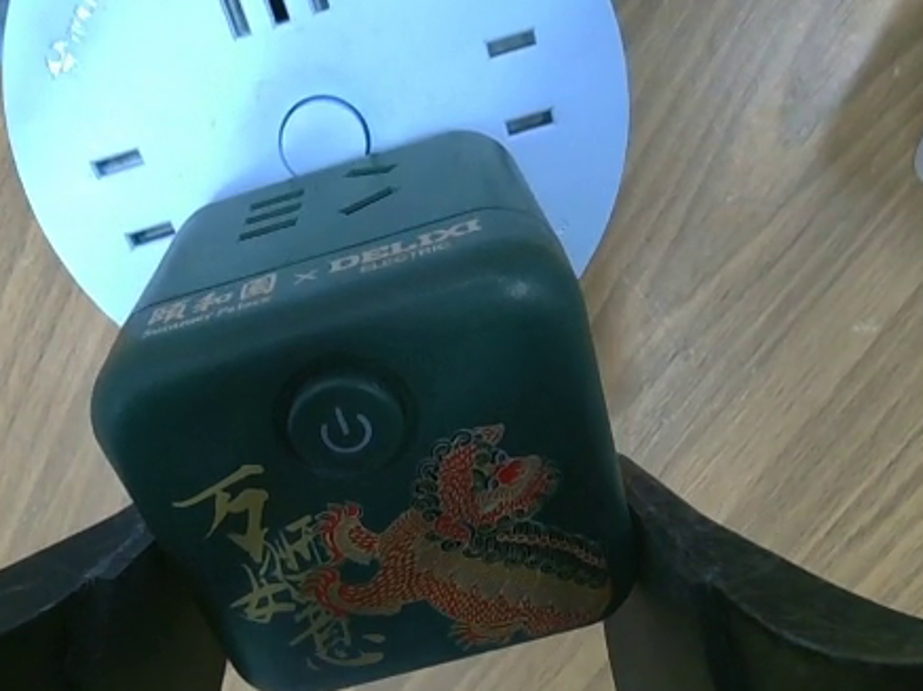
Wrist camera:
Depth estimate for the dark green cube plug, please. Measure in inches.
around 3.5 inches
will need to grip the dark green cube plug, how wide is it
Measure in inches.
around 2.1 inches
